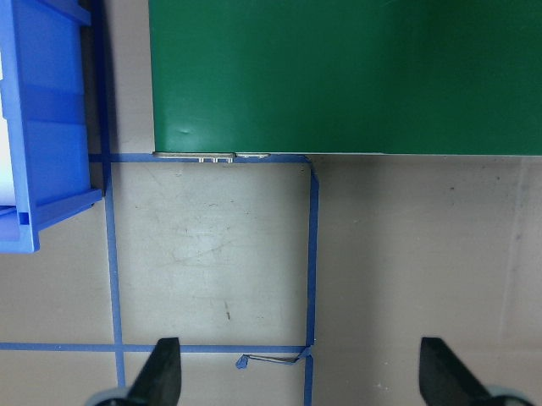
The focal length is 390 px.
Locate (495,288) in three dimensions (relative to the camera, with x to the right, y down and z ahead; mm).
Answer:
(275, 108, 486)

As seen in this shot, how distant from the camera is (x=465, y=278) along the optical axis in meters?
0.484

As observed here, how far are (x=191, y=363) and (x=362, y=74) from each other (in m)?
0.407

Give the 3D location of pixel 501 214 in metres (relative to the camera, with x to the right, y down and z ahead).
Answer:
(0.272, 0.015, 0.469)

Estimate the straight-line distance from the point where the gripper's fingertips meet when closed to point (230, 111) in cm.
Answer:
27.0

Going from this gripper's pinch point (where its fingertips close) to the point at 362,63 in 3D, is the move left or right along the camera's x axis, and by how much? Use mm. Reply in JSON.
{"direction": "right", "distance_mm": 72}

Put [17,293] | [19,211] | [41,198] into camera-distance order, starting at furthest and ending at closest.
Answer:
1. [17,293]
2. [41,198]
3. [19,211]

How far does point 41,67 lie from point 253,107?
0.199m

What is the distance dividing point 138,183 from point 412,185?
0.325 m

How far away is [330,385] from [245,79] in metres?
0.397

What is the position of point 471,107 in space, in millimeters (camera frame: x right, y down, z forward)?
(190, -91, 378)

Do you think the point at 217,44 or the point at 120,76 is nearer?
the point at 217,44

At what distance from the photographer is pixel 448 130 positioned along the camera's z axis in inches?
15.05

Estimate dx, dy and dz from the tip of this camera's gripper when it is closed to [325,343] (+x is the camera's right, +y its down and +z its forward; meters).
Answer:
(0.054, 0.124, 0.343)

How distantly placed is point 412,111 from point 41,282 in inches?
18.89

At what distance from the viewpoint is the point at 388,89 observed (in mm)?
376

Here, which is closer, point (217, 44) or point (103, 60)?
point (217, 44)

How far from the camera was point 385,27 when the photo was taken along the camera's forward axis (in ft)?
1.201

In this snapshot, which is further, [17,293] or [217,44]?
[17,293]

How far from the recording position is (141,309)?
49.7cm

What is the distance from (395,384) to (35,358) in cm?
47.2

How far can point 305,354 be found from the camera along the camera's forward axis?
50.6 centimetres

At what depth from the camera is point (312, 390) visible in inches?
20.28

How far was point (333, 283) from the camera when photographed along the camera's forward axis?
19.20 inches

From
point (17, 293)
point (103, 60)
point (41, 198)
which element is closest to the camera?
point (41, 198)

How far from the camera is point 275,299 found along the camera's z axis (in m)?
0.493

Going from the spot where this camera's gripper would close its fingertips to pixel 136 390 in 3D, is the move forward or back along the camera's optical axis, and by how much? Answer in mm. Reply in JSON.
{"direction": "back", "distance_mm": 49}
